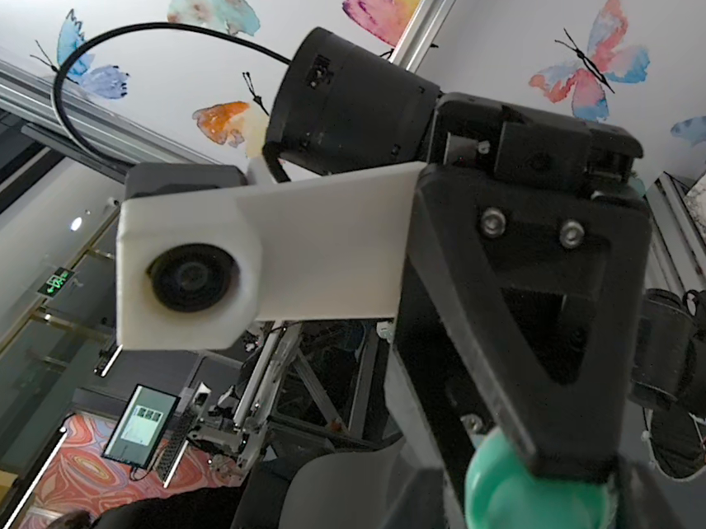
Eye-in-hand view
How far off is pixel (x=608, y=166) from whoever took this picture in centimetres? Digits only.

13.8

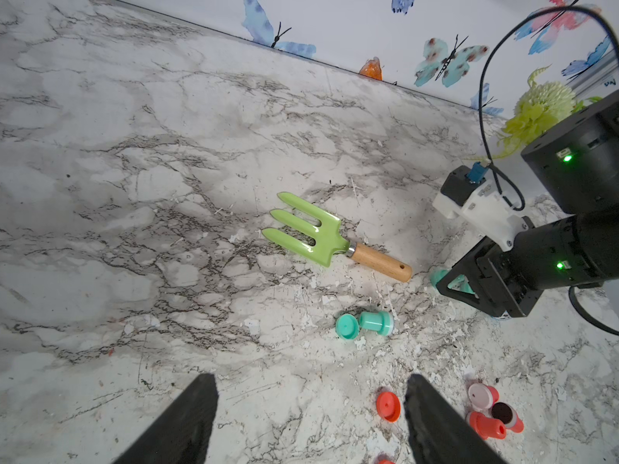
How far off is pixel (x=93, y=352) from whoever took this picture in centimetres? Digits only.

20.8

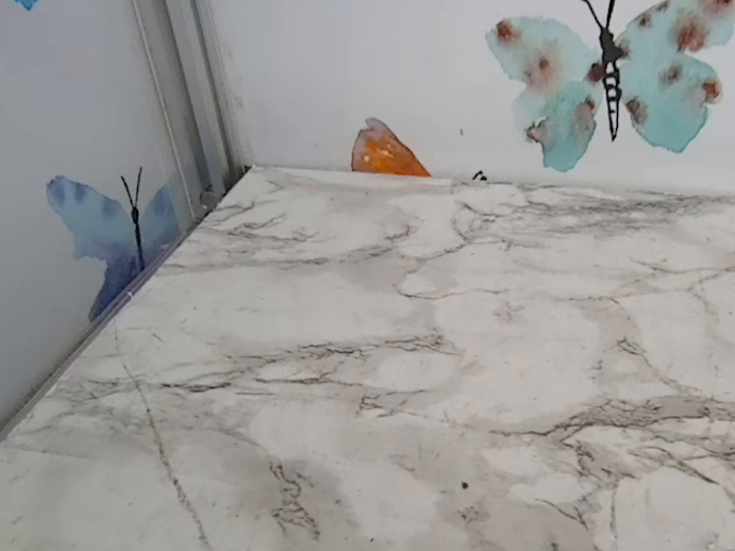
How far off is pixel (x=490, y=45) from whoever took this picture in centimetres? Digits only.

46.0

